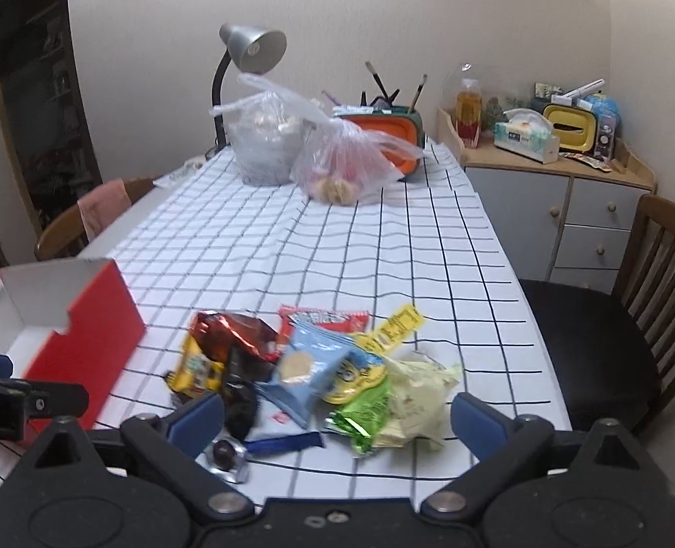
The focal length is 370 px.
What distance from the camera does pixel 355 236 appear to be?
57.3 cm

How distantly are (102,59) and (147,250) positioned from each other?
3.222 ft

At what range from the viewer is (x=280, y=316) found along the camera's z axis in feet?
1.33

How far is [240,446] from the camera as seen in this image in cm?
28.1

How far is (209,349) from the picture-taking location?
0.33 m

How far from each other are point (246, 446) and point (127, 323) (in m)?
0.22

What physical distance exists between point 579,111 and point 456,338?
0.89m

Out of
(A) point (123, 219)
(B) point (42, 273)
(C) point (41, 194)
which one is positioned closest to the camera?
(B) point (42, 273)

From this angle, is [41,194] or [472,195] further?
[41,194]

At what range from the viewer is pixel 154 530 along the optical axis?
0.137 ft

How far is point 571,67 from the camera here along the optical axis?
34.21 inches

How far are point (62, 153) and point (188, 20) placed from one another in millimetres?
2809

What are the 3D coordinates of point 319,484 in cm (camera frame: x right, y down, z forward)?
(-1.5, 16.2, 25.5)

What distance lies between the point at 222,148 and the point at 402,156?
1.955 ft

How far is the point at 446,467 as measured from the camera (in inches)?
10.08

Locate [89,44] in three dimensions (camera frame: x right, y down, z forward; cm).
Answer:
(-90.2, -87.4, 94.1)

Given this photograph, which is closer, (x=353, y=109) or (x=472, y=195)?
(x=472, y=195)

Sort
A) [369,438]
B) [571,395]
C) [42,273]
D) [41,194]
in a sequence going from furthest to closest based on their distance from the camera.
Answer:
1. [41,194]
2. [571,395]
3. [42,273]
4. [369,438]

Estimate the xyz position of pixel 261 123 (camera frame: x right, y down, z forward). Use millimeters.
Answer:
(-165, -333, 756)

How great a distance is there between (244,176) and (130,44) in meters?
0.77

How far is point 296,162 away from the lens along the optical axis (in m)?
0.73

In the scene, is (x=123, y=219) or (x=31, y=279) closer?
(x=31, y=279)

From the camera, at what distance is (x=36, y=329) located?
0.44m
